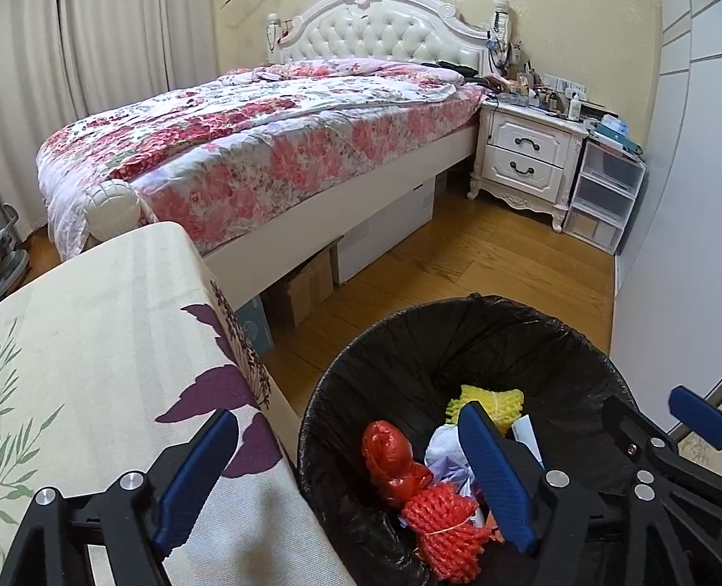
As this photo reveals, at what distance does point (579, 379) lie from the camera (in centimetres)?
25.3

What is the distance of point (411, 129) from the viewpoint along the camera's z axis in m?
1.026

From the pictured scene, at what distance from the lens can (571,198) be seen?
140.2 cm

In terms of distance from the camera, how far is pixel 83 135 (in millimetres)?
1079

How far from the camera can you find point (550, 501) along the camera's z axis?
6.1cm

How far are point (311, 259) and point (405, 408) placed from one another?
0.679 meters

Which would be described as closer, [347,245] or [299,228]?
[299,228]

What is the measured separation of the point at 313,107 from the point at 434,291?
0.717 meters

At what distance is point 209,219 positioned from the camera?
58.1 centimetres

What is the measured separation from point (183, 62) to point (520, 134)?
2676 mm

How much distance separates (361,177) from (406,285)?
423mm

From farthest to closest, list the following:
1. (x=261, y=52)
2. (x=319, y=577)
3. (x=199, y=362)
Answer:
(x=261, y=52) → (x=199, y=362) → (x=319, y=577)

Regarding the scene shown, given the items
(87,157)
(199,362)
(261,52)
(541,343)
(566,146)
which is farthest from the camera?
(261,52)

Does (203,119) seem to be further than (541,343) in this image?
Yes

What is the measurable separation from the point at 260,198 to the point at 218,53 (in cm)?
284.9

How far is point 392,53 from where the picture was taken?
176.7 cm

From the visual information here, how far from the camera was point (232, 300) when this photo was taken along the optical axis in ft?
2.378

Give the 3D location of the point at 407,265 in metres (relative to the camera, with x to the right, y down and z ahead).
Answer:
(0.175, -0.102, 1.266)

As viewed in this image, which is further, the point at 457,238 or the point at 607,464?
the point at 457,238

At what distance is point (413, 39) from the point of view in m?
1.641

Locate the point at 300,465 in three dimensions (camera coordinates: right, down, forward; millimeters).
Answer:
(-35, 100, 178)

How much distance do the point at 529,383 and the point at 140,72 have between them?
310.6 cm

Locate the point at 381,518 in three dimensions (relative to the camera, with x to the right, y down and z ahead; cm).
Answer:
(1.7, 16.1, 20.5)
